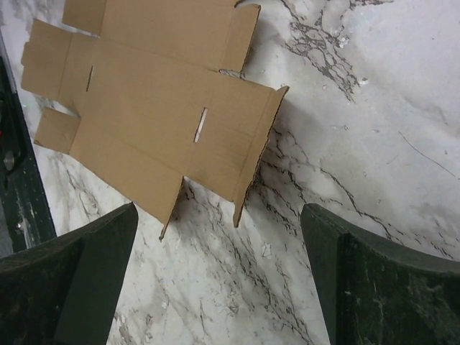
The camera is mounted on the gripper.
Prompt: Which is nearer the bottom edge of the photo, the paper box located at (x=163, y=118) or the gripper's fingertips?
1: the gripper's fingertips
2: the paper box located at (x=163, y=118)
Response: 1

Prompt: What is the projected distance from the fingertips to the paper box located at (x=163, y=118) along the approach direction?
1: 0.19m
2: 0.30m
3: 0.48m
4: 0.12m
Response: 4

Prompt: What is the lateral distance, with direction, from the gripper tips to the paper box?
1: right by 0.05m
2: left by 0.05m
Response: 2

